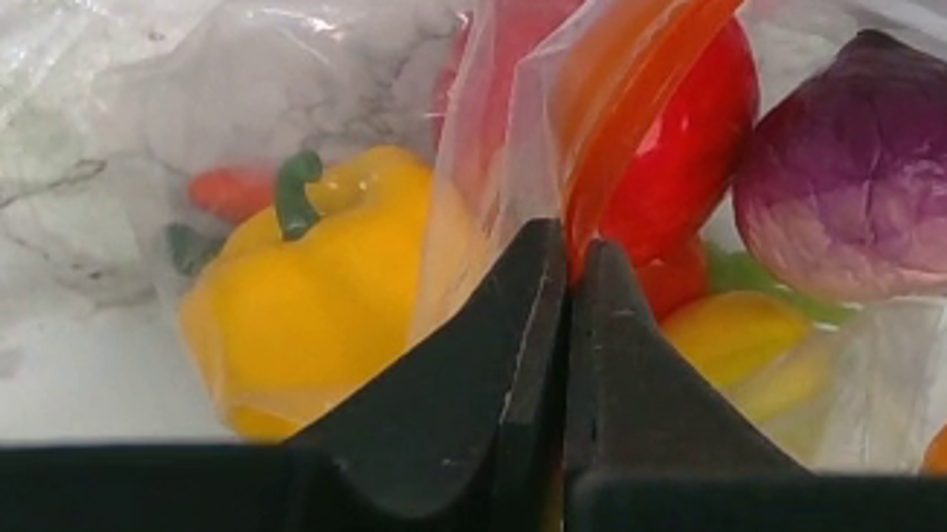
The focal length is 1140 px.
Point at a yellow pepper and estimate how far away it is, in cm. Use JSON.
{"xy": [289, 321], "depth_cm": 25.5}
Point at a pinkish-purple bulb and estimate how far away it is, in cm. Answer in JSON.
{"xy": [901, 175], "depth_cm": 23.3}
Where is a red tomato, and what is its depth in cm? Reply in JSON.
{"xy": [681, 167], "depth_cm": 24.3}
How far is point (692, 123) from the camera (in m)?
0.244
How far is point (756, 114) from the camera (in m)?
0.263
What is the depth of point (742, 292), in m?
0.282
